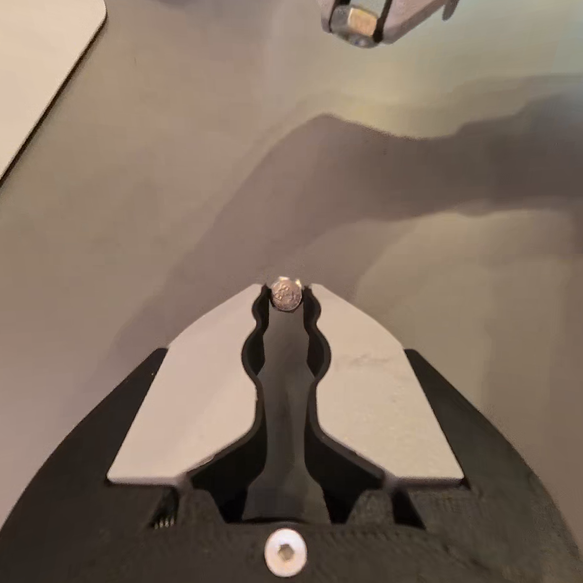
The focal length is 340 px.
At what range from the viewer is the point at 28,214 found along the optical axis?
17.1cm

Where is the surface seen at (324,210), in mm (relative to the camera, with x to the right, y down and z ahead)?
(19, -47, 205)

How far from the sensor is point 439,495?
5.8 cm

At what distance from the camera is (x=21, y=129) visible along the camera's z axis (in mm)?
186

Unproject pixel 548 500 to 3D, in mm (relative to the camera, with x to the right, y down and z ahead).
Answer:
(45, 37, 57)

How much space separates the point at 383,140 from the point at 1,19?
0.24 meters

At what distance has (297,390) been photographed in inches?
6.27

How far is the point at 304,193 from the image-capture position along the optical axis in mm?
208

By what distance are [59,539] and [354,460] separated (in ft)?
0.17

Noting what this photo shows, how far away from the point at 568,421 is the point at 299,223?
0.594 feet

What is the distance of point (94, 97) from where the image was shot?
0.21m

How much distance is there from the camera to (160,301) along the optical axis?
6.49 inches

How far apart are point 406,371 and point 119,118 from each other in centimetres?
21.4

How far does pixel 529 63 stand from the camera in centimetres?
30.6

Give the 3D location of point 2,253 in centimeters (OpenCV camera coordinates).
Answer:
(-13.7, -1.7, 16.1)

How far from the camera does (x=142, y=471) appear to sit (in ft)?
0.20

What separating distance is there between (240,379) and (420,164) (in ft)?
0.69
